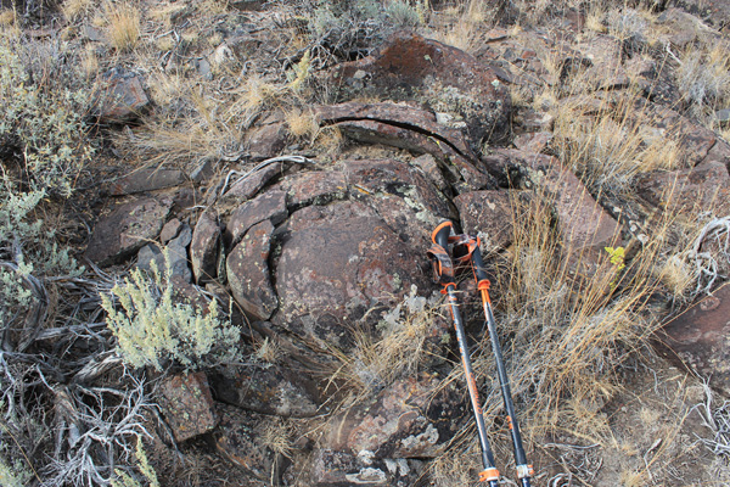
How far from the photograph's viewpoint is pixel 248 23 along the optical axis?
15.8ft

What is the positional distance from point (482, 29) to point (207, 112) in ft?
11.6

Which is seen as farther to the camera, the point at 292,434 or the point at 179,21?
the point at 179,21

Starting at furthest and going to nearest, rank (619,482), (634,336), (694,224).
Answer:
(694,224) > (634,336) > (619,482)

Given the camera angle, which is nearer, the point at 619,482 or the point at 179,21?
the point at 619,482

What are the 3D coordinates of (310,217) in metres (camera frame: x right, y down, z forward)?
(-0.33, -0.16, 2.70)

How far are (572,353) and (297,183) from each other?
6.26ft

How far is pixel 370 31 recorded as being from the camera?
432cm

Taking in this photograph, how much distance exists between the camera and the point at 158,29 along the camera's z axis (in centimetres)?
484

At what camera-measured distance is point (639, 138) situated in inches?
146

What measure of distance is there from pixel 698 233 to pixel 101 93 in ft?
15.3

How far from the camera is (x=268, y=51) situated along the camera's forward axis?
4441 mm

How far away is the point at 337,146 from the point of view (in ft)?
10.7

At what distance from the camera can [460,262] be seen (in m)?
2.62

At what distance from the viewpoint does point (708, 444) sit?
231 centimetres

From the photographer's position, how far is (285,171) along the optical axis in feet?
10.4

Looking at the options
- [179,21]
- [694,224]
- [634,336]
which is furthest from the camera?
[179,21]

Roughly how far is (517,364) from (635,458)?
0.71m

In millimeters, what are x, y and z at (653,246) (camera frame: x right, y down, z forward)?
(1904, 20, 2938)

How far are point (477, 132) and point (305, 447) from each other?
106 inches

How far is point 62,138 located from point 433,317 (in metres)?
2.83

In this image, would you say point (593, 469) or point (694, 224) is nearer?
point (593, 469)

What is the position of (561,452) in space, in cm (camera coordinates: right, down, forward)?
(103, 110, 234)
